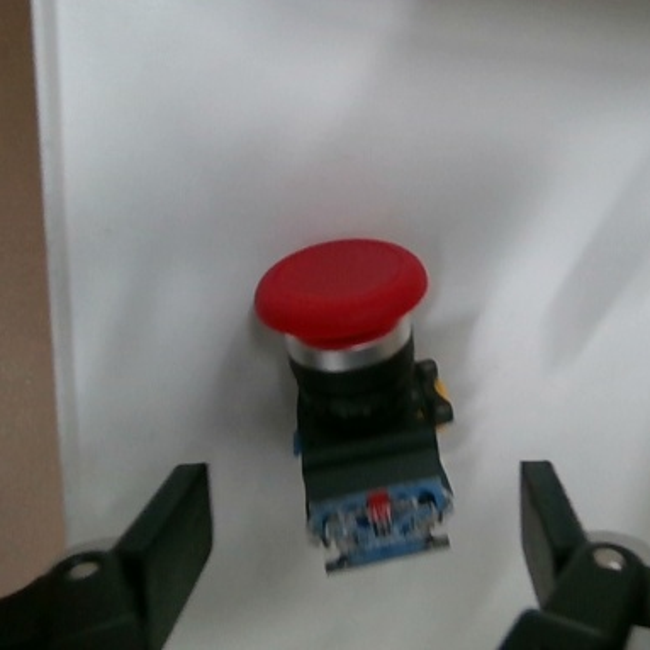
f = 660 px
To have my jaws aim straight at the red cap, which way in my camera view: up or down? Answer: Up
Say the depth of the red cap. No need to be exact. Answer: 6 inches
